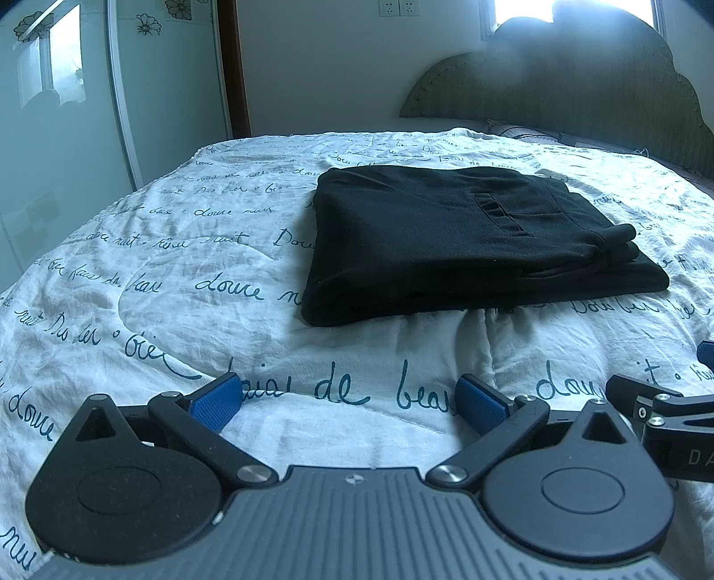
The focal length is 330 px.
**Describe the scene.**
A folded black garment lies on a bed covered in white bedding printed with handwritten-style words. Behind it are a scalloped headboard and a bright window, with glossy sliding doors on the left. A black gripper with blue pads reaches in from the bottom.

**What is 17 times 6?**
17 times 6 is 102.

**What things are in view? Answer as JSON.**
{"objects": ["bed", "white bedding with handwriting print", "folded black garment", "headboard", "wall outlets", "window", "glossy sliding doors", "gripper"]}

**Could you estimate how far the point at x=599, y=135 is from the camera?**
112.4 cm.

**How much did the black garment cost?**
The photo can't show what the garment cost.

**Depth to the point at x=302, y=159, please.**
47.5 cm.

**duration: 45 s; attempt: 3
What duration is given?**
45 s

